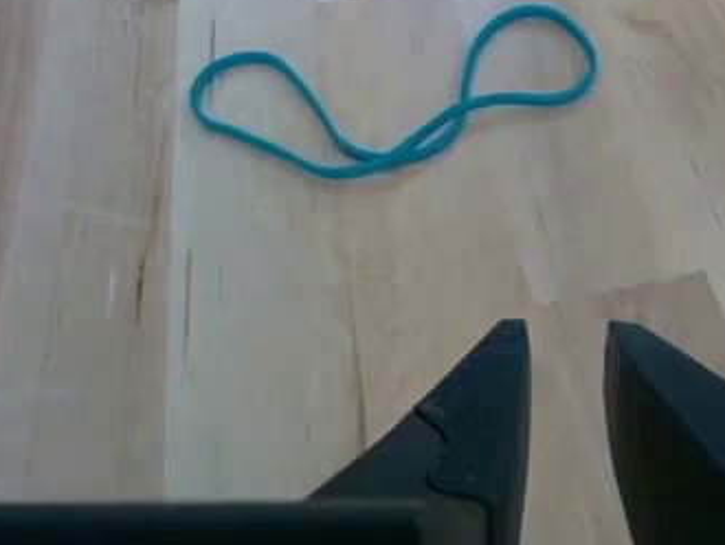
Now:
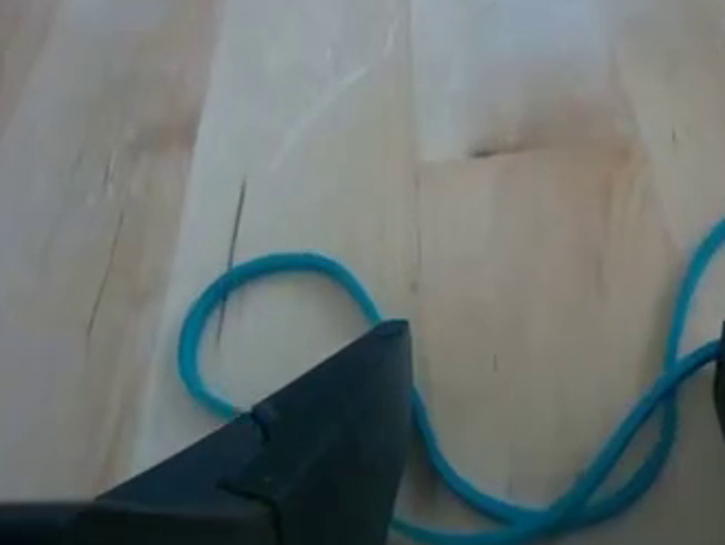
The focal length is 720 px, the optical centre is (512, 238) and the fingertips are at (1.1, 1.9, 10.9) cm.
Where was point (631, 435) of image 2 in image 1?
[435, 121]
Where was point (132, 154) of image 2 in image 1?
[139, 9]
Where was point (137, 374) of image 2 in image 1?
[168, 119]
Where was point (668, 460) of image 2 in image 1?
[457, 137]
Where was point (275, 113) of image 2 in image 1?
out of view
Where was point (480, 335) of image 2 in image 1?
[356, 83]
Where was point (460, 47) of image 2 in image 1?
out of view
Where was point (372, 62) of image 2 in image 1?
out of view
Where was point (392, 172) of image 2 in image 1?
[303, 8]
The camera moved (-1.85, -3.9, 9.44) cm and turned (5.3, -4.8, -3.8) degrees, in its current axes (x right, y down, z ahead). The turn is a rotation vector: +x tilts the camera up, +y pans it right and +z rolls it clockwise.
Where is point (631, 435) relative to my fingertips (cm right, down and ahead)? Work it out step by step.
In image 1: (435, 121)
Lens distortion: small
Corrected for the turn = (435, 121) rotated by (-5.3, 4.8, 3.8) degrees = (502, 186)
Shift in y = 186 - 435 = -249 px
Pixels from centre = 186 - 238 = -52 px
Depth = (focal length · move down - pixels from centre · move ahead) / shift = (720 · (-3.9) - (-52) · 9.44) / (-249) = (-2808 - (-490.88)) / (-249) = -2317.12 / (-249) = 9.3 cm
Right of the camera = (x - centre x) · depth / focal length = (631 - 512) · 9.3 / 720 = 1.5 cm
Down from the camera = (y - centre y) · depth / focal length = (435 - 238) · 9.3 / 720 = 2.5 cm
Offset = (right, down, depth) - fingertips = (1.5, 2.5, 9.3) - (1.1, 1.9, 10.9) = (0.4, 0.6, -1.6) cm
Would the fingertips close on that exact spot? yes
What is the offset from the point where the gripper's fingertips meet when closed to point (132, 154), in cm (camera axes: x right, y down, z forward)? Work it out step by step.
In image 1: (139, 9)
Lens distortion: small
Corrected for the turn = (139, 9) rotated by (-5.3, 4.8, 3.8) degrees = (233, 67)
Shift in x = 233 - 132 = 101 px
Pixels from centre = 233 - 512 = -279 px
Depth = (focal length · move right - pixels from centre · move ahead) / shift = (720 · (-1.85) - (-279) · 9.44) / 101 = (-1332 - (-2633.76)) / 101 = 1301.76 / 101 = 12.9 cm
Right of the camera = (x - centre x) · depth / focal length = (132 - 512) · 12.9 / 720 = -6.8 cm
Down from the camera = (y - centre y) · depth / focal length = (154 - 238) · 12.9 / 720 = -1.5 cm
Offset = (right, down, depth) - fingertips = (-6.8, -1.5, 12.9) - (1.1, 1.9, 10.9) = (-7.9, -3.4, 2.0) cm
Would the fingertips close on that exact spot? no
